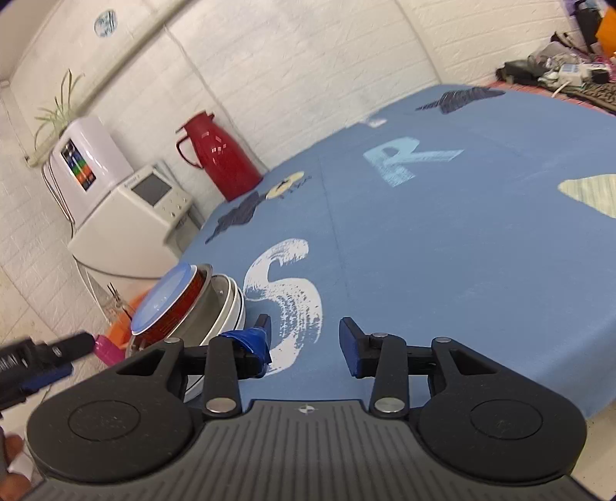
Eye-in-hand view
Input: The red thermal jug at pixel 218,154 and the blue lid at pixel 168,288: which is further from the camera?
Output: the red thermal jug
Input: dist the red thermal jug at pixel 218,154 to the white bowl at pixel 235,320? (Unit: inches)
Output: Close to 26.8 in.
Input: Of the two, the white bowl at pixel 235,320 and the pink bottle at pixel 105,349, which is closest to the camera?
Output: Going with the white bowl.
